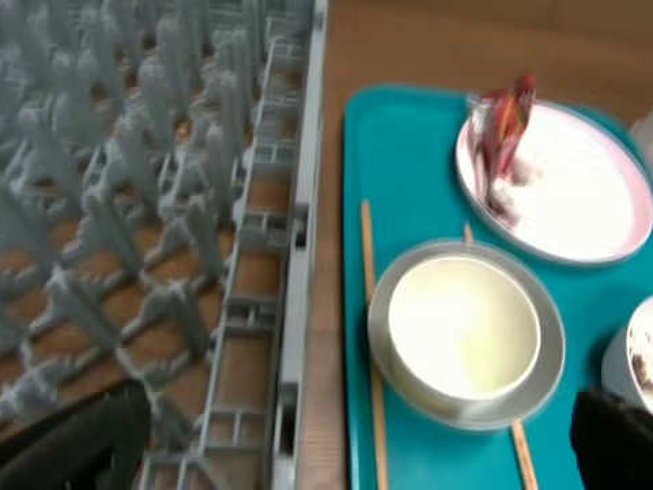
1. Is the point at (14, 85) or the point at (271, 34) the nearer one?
point at (14, 85)
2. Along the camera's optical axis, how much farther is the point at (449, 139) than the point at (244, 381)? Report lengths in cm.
14.0
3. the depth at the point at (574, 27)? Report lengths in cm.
56.9
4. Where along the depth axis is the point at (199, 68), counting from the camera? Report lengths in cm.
41.8
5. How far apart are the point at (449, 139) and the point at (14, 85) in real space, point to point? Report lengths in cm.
37.9
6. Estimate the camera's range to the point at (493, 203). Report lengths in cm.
35.1
